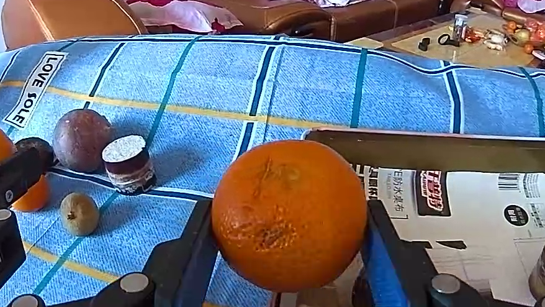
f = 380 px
**In a coordinate system for this image where y increases upward, would the round cake get a lower y value than the small tan fruit at pixel (79, 214)?**
No

**In the camera image, the bigger orange at pixel (290, 215) is absent from which side of the round cake: right or left?**
Left

**When the bigger orange at pixel (290, 215) is spotted before the round cake during a straight side-to-side glance across the photo, toward which side, right or left, is the glance moving?**
Left

**In a camera frame with z pointing forward, is the z-offset from the bigger orange at pixel (290, 215) to the purple passion fruit at pixel (82, 140) negative or positive?**
Positive

**Rotate the picture 90 degrees anticlockwise: which edge, top or bottom, is the purple passion fruit at pixel (82, 140) now closer to?**
Bottom

**Suppose the purple passion fruit at pixel (82, 140) gets flicked horizontally so it leaves the picture as soon as possible. Does it go left or right?**
Left

